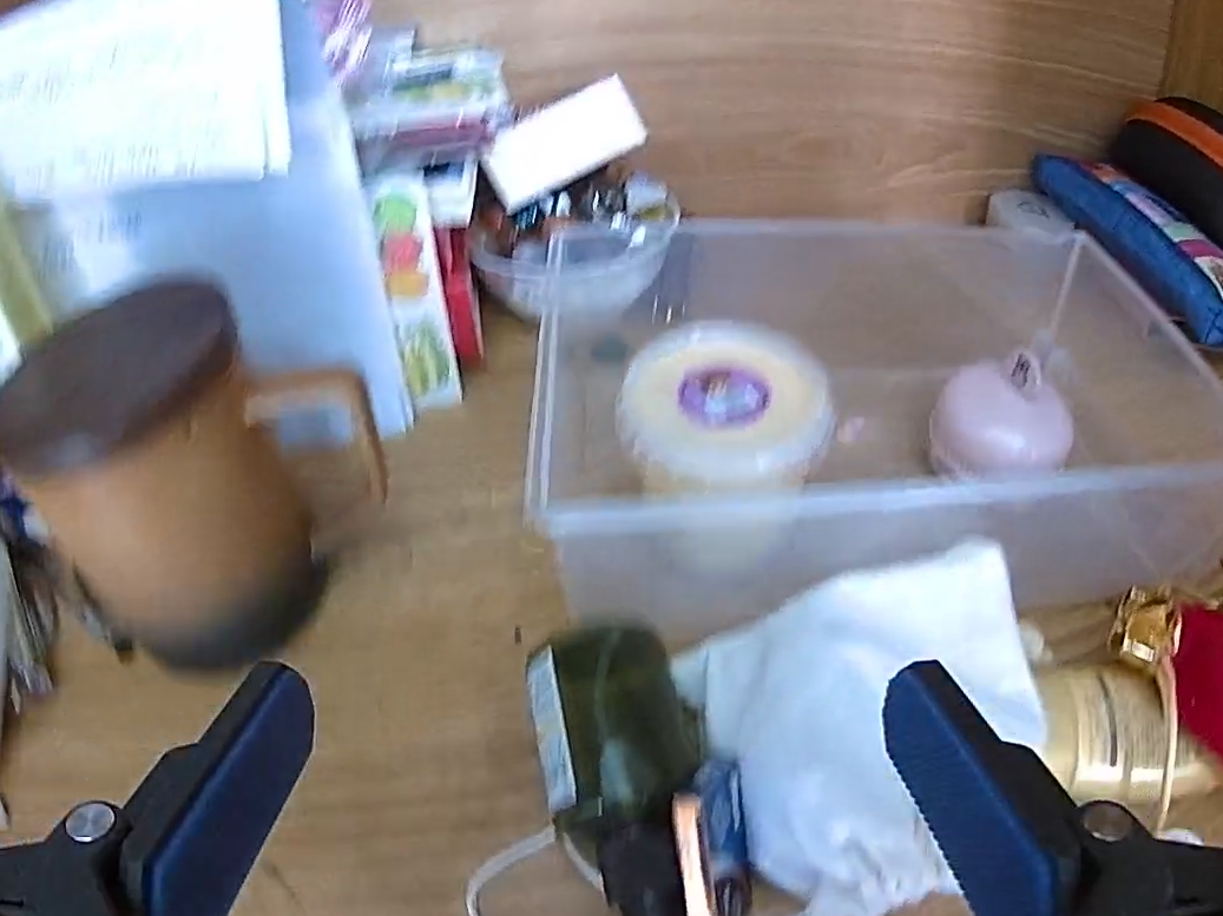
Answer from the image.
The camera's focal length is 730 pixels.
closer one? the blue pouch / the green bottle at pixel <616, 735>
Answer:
The green bottle
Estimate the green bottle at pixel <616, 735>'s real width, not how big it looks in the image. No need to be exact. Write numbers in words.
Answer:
Four centimetres
